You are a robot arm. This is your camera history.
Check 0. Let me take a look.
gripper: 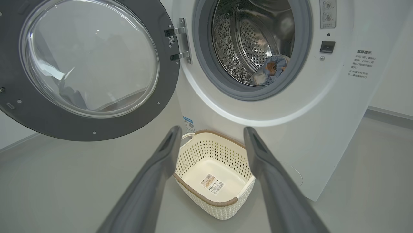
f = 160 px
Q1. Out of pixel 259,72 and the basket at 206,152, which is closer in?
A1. pixel 259,72

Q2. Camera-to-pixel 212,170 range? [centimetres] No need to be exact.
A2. 64

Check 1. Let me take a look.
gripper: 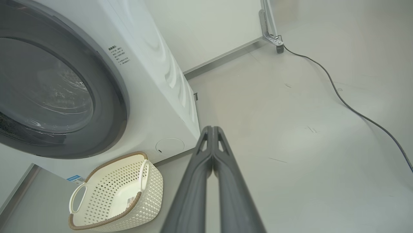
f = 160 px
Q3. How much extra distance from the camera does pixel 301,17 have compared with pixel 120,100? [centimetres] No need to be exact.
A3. 78

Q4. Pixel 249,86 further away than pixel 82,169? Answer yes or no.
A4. Yes.

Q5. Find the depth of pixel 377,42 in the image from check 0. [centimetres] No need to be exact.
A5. 24

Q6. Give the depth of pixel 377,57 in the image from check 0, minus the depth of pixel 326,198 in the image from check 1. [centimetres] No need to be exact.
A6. -15

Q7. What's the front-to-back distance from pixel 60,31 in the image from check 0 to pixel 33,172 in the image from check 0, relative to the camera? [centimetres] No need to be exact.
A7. 39

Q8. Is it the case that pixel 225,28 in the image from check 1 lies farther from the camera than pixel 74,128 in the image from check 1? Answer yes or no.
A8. Yes.

